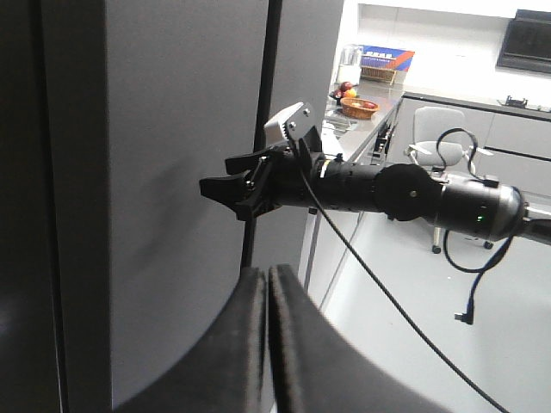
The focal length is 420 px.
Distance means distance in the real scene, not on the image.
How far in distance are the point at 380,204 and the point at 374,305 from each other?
2.059m

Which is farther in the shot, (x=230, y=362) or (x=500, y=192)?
(x=500, y=192)

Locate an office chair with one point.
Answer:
(430, 145)

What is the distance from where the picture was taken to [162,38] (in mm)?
428

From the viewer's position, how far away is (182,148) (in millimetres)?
520

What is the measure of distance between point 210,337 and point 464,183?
39.1 cm

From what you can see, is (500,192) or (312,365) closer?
(312,365)

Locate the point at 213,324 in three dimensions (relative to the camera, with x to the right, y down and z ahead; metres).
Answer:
(-0.011, 0.027, 0.085)

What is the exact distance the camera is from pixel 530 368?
207.1 centimetres

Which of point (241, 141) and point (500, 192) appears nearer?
point (500, 192)

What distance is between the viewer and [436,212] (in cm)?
41.3

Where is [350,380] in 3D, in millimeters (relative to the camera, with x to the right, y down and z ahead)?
(13, 30, 67)

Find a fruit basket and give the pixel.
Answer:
[357, 107]

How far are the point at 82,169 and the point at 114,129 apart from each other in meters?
0.056

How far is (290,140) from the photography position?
1.502 ft

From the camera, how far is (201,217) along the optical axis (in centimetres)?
61.7

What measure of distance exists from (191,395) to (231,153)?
1.942 ft

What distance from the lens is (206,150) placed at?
0.573 meters

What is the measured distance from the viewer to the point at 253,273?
0.368ft
